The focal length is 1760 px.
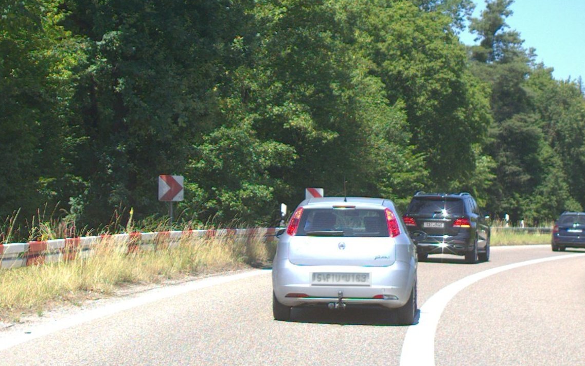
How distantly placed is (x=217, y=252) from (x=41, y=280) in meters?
11.6

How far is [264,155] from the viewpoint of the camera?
55833mm

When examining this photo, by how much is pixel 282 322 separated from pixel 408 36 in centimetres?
5972

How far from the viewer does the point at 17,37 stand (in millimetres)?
29085

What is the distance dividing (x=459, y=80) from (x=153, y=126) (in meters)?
44.0

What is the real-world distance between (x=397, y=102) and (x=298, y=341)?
5427 centimetres

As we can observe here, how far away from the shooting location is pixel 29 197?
3025 centimetres

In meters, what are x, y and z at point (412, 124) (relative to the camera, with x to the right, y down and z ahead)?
(4.72, -2.28, 69.77)

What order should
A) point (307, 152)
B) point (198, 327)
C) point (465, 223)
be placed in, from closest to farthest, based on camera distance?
point (198, 327) < point (465, 223) < point (307, 152)

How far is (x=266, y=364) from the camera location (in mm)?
14820

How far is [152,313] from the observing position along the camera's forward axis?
20.2 meters

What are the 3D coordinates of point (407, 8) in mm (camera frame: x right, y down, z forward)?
(5180, -7790, 79741)

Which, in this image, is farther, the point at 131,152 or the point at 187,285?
the point at 131,152

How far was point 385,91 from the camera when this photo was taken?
7187 centimetres

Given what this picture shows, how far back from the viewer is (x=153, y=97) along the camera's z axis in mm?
34998

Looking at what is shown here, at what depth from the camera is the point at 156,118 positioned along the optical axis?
119ft

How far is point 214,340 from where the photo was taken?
16992 mm

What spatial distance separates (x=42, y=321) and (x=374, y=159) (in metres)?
49.7

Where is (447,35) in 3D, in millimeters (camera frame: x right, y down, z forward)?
(6955, -6537, 79530)

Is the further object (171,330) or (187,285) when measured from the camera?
(187,285)

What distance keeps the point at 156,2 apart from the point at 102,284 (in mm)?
12903

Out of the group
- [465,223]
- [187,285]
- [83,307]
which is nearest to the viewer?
[83,307]

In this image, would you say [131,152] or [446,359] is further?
[131,152]
